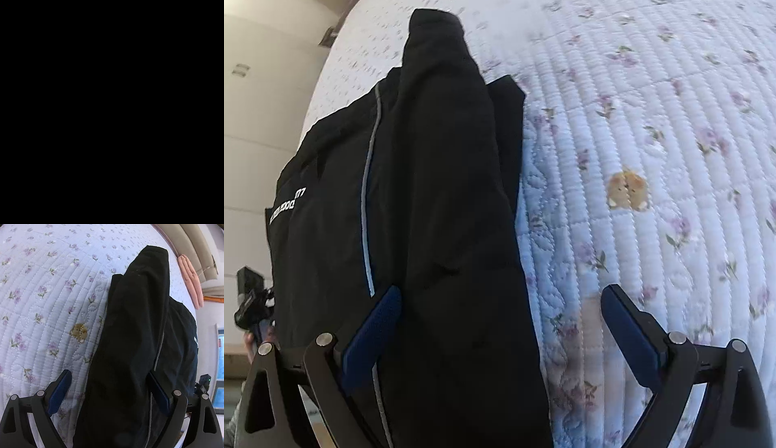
Compute the norm of the vector from point (x=443, y=345) to the floral quilted bedspread at (x=687, y=128). Tell me briefly.

They're about 17.6 centimetres apart.

Q: distance between point (x=372, y=68) and point (x=428, y=170)? Tell me briefly.

Just about 42.9 centimetres.

Tell me whether the floral quilted bedspread at (x=687, y=128) is closer to the camera than point (x=352, y=243). Write 1 for yes and 0 for no.

1

Which is the more distant of point (x=612, y=318) and point (x=372, y=68)? Tell me briefly.

The more distant is point (x=372, y=68).

please estimate depth for point (x=584, y=272)
Tell me briefly.

The depth is 13.1 centimetres.

What's the camera depth reading for point (x=428, y=170)? Tell me briefly.

Roughly 11.7 centimetres from the viewpoint.

